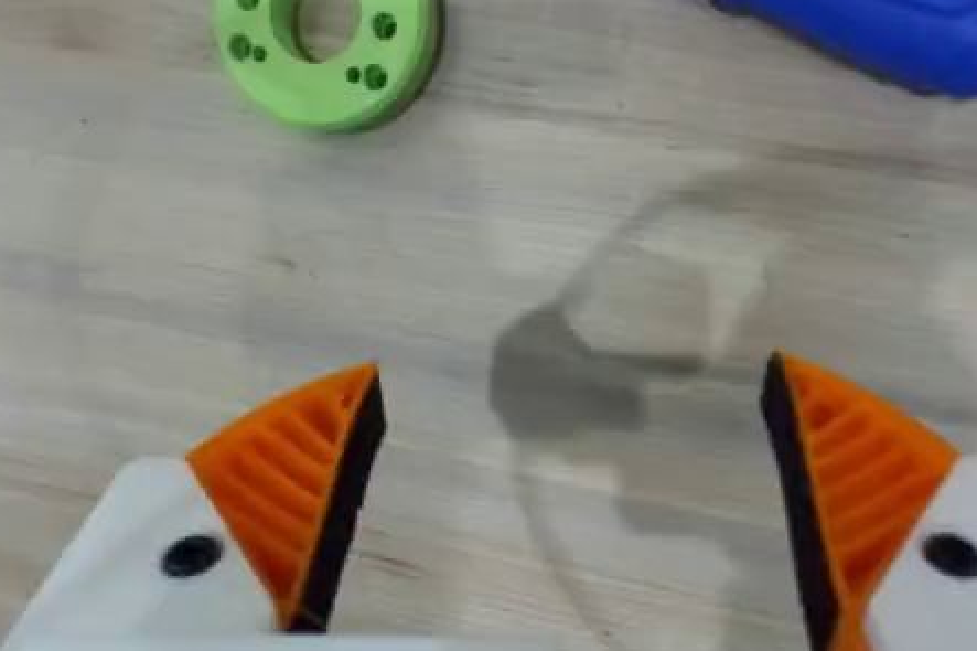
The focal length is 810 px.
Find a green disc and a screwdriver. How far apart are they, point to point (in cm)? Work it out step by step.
Green disc: at (340, 93), depth ≈ 31.7 cm
Screwdriver: at (931, 20), depth ≈ 26.2 cm
Difference across the image ≈ 20.6 cm
Depth difference = 31.7 − 26.2 = 5.5 cm
Distance = √(difference across the image² + depth difference²) = √(20.6² + 5.5²) = 21.3 cm
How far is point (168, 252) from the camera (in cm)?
36.2
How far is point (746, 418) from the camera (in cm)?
32.7
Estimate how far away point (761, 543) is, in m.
0.334
